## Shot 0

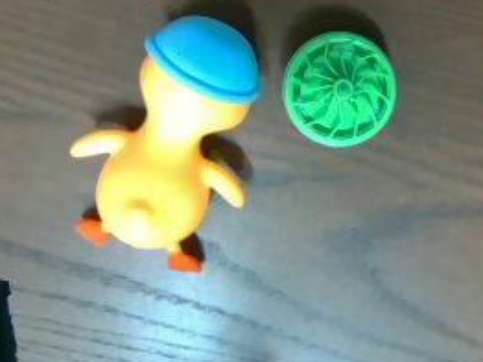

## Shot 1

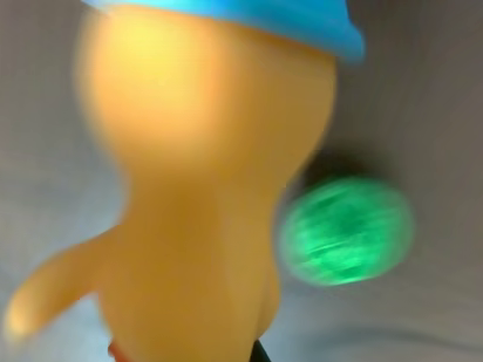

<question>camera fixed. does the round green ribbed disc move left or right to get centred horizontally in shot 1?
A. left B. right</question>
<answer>A. left</answer>
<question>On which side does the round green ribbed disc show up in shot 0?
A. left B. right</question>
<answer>B. right</answer>
